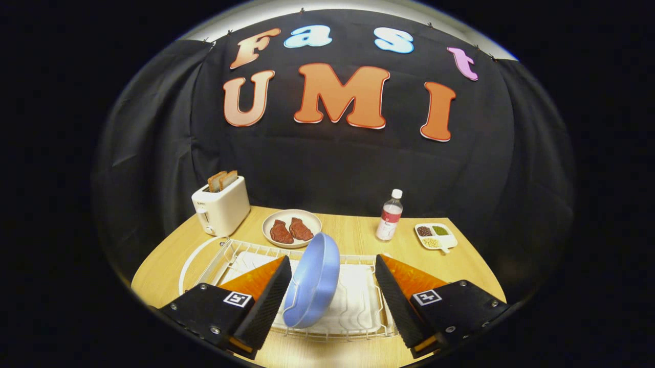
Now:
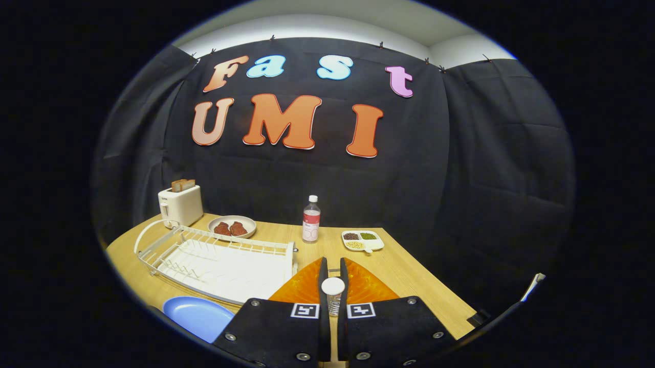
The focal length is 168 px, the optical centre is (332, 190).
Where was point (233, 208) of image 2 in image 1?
[285, 198]
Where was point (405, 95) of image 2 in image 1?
[471, 78]
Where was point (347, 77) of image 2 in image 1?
[412, 51]
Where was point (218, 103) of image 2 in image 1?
[253, 78]
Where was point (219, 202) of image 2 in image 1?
[268, 192]
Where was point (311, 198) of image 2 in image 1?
[394, 193]
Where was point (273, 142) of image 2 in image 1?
[334, 119]
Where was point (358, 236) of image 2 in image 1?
[431, 230]
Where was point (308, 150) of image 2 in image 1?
[378, 129]
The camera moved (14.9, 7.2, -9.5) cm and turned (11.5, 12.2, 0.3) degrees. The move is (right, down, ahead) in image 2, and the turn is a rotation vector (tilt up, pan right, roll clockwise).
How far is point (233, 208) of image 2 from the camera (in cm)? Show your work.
Match in image 1: (285, 198)
Lens distortion: too large to triangulate
Estimated depth: about 75.2 cm
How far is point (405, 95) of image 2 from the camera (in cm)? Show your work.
Match in image 1: (471, 78)
Lens distortion: too large to triangulate
Estimated depth: about 70.3 cm
